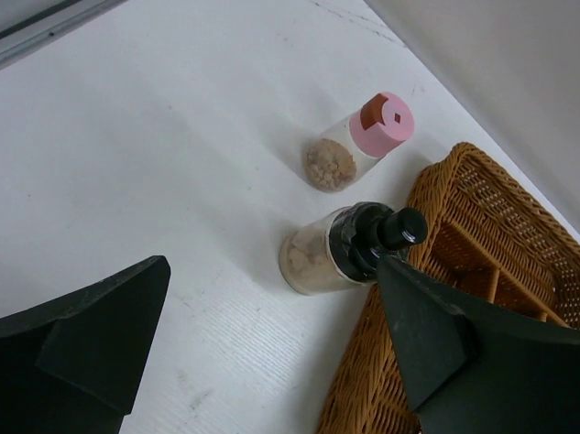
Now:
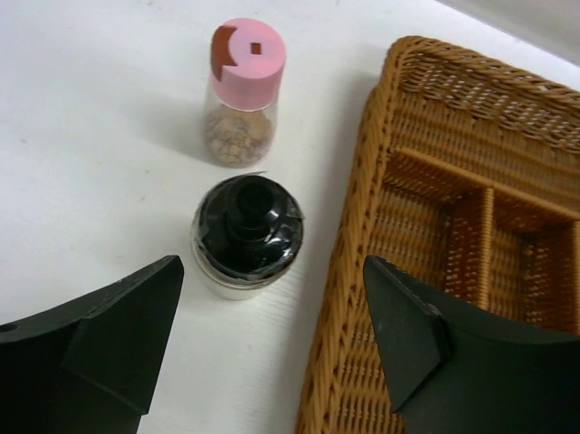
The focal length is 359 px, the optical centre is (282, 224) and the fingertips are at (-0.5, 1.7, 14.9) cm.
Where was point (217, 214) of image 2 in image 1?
[362, 223]
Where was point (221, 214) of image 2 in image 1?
[366, 224]
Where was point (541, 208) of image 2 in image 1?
[524, 295]
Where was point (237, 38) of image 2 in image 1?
[387, 107]
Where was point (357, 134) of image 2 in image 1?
[408, 198]
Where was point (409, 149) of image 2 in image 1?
[455, 222]
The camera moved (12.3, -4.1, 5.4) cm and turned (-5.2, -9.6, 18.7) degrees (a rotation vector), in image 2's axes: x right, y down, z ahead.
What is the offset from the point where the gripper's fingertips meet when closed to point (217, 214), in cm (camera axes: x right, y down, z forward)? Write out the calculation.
Match in image 1: (362, 223)
Lens distortion: small
Without the rotation = (362, 223) rotated by (5.2, 9.6, -18.7) degrees = (418, 153)
Shift in x = 418 − 217 = 201 px
Pixels from centre = 418 − 282 = 136 px
Depth = (focal length × move right − pixels from centre × move ahead) / shift = (359 × 12.3 − 136 × 5.4) / 201 = (4415.7 − 734.4) / 201 = 3681.3 / 201 = 18.3 cm
Right of the camera = (x − centre x) × depth / focal length = (217 − 282) × 18.3 / 359 = -3.3 cm
Down from the camera = (y − centre y) × depth / focal length = (214 − 224) × 18.3 / 359 = -0.5 cm
From the fingertips = (right, down, depth) − fingertips = (-3.3, -0.5, 18.3) − (-0.5, 1.7, 14.9) = (-2.8, -2.2, 3.4) cm
Would closing now pinch that exact spot? no
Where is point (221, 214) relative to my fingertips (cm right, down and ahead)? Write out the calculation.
Match in image 1: (366, 224)
Lens distortion: small
Without the rotation = (366, 224) rotated by (5.2, 9.6, -18.7) degrees = (422, 152)
Shift in x = 422 − 221 = 201 px
Pixels from centre = 422 − 282 = 140 px
Depth = (focal length × move right − pixels from centre × move ahead) / shift = (359 × 12.3 − 140 × 5.4) / 201 = (4415.7 − 756) / 201 = 3659.7 / 201 = 18.2 cm
Right of the camera = (x − centre x) × depth / focal length = (221 − 282) × 18.2 / 359 = -3.1 cm
Down from the camera = (y − centre y) × depth / focal length = (214 − 224) × 18.2 / 359 = -0.5 cm
From the fingertips = (right, down, depth) − fingertips = (-3.1, -0.5, 18.2) − (-0.5, 1.7, 14.9) = (-2.6, -2.2, 3.3) cm
Would closing now pinch that exact spot? no
